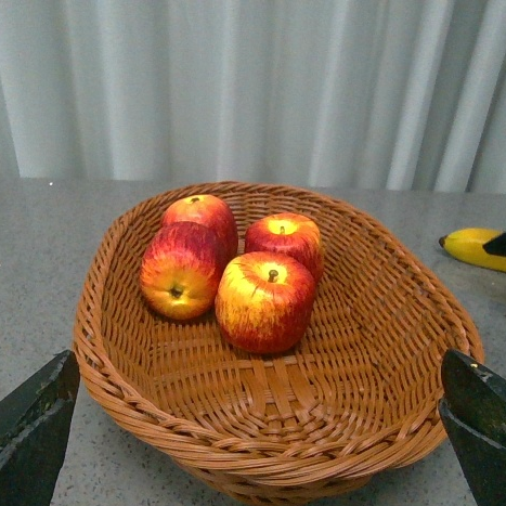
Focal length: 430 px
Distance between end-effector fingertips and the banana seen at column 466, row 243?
43 cm
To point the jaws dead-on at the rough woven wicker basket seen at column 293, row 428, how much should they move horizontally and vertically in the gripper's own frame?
4 cm right, 14 cm down
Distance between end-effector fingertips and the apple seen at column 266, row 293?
18 cm
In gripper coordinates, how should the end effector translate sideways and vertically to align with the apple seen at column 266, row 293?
2 cm right, 8 cm down
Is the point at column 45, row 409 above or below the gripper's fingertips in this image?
below
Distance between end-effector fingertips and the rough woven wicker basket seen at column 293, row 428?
17 cm
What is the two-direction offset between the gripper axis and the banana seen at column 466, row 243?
26 cm right, 13 cm down
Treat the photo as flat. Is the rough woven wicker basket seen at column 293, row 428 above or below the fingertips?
below
